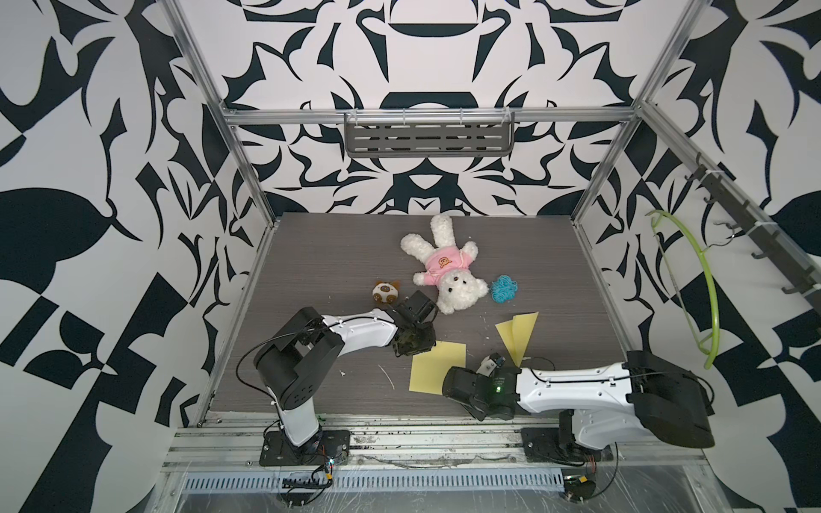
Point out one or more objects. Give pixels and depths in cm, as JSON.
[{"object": "teal yarn bundle", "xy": [503, 290], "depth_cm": 100.0}, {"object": "grey perforated metal shelf", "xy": [403, 133], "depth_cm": 95.5}, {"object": "green clothes hanger", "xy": [700, 346], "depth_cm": 68.9}, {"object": "white slotted cable duct", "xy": [452, 479], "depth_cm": 71.7}]
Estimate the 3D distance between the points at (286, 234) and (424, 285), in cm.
57.4
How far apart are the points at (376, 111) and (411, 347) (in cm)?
67.5
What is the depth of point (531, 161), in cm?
109.6
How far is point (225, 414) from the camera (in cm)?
81.4
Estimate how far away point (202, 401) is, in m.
0.859
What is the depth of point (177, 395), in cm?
77.6
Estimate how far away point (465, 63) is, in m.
0.854
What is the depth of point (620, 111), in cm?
93.0
